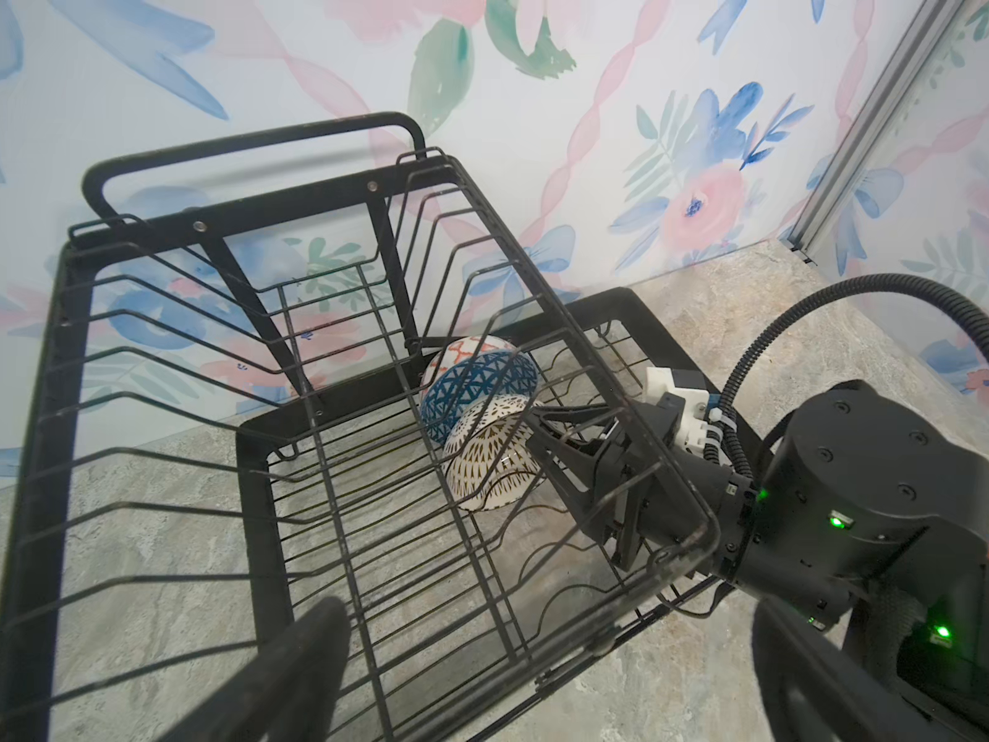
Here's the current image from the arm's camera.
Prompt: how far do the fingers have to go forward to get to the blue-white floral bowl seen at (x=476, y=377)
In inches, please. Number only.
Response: 9.9

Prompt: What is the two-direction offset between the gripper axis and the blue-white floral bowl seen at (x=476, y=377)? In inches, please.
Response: left: 2.3, then down: 2.6

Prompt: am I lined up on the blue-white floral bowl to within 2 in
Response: no

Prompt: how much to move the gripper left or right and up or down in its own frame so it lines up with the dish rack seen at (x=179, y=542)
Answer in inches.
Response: left: 12.7, then down: 7.6

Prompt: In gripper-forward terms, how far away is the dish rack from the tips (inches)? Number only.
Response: 8.2

